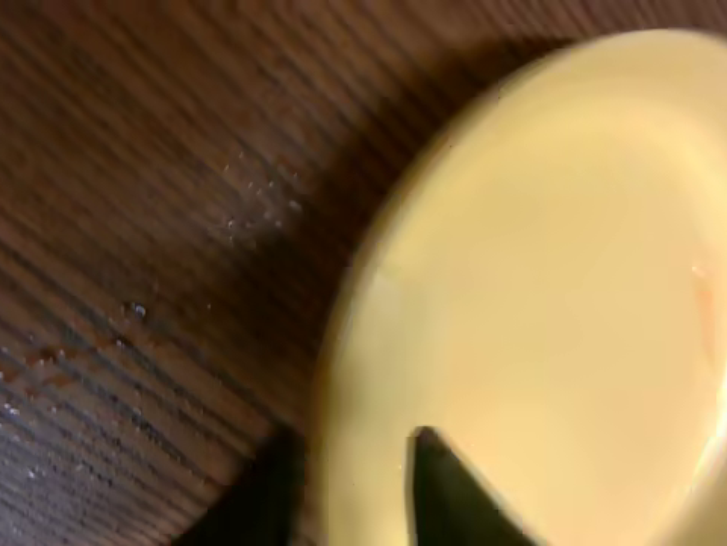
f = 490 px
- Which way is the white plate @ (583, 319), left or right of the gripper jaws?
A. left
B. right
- B.
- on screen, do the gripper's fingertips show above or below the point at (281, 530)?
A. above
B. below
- A.
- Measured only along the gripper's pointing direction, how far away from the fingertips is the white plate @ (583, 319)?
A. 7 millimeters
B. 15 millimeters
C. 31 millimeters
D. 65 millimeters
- D.
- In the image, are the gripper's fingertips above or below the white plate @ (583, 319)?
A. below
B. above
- A.
